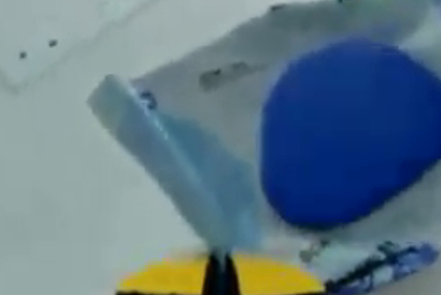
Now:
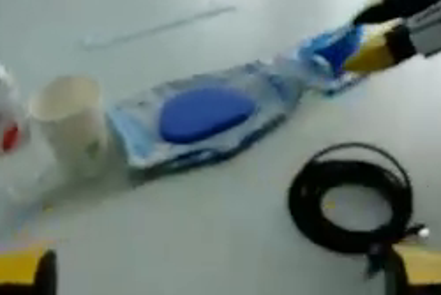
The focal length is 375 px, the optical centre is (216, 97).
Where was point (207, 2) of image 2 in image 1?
out of view
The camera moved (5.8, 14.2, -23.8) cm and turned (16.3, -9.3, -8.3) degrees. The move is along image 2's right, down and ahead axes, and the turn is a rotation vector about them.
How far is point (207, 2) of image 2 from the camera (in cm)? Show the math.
Match in image 1: out of view, so can't triangulate
Estimated depth ≈ 72.1 cm
